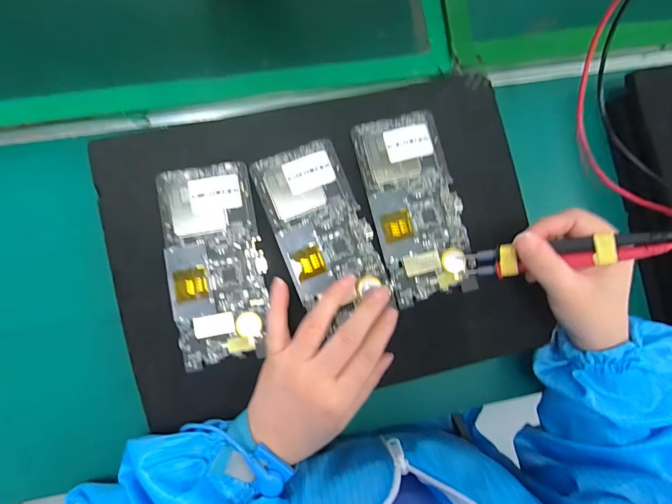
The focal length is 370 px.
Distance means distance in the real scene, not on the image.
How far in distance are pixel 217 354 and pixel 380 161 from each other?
0.20 metres

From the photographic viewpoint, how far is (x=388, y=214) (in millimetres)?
306

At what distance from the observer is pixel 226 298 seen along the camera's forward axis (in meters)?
0.29

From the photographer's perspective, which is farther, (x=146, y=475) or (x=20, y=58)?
(x=20, y=58)

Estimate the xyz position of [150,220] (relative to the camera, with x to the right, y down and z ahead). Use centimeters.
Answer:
(-14.8, -2.5, 29.1)

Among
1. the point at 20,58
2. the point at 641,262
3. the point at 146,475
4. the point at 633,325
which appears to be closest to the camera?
the point at 146,475

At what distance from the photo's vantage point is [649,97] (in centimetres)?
33.1

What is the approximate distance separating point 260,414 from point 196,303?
0.318 ft

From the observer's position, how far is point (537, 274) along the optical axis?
260 mm

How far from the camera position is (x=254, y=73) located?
314 millimetres

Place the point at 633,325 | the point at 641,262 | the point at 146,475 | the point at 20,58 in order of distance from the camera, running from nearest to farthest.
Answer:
1. the point at 146,475
2. the point at 633,325
3. the point at 20,58
4. the point at 641,262

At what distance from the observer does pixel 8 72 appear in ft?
0.99

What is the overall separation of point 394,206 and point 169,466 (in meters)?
0.26

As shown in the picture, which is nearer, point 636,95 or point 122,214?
point 122,214

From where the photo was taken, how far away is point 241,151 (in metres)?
0.30

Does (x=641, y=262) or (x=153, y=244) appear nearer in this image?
(x=153, y=244)

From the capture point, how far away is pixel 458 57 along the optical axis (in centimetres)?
33.4

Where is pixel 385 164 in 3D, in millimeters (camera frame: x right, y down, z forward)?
(42, -74, 310)

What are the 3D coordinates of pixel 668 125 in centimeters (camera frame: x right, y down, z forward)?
(30.1, -11.5, 33.2)

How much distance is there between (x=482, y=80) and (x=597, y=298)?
0.686 ft

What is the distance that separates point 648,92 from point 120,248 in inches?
18.79

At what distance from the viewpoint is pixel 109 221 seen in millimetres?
290

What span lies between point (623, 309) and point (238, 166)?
1.028 feet
